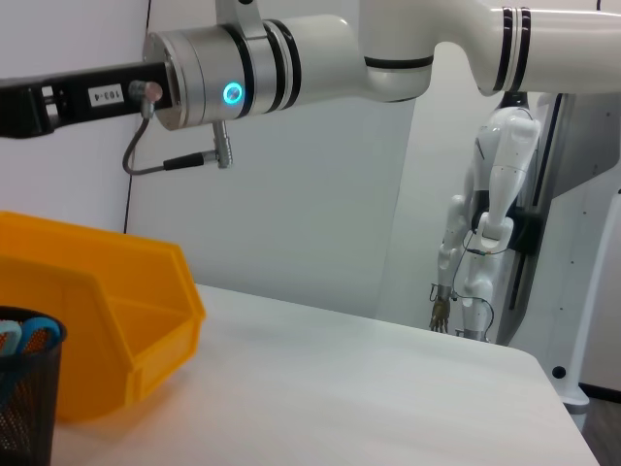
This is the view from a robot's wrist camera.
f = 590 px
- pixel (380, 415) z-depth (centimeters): 53.4
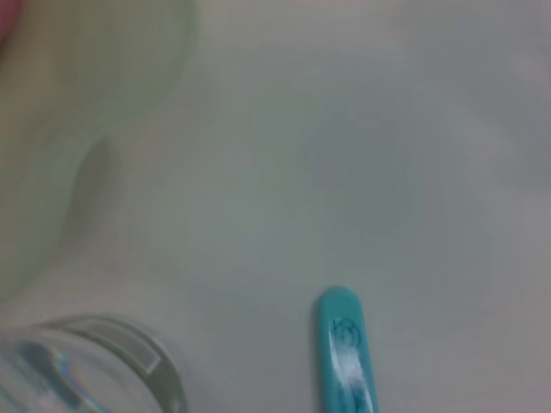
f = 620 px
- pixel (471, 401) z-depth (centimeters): 20.8
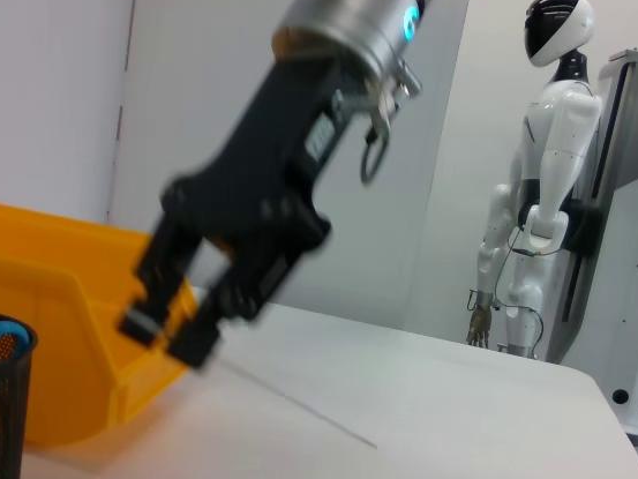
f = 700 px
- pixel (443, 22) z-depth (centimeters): 80.8
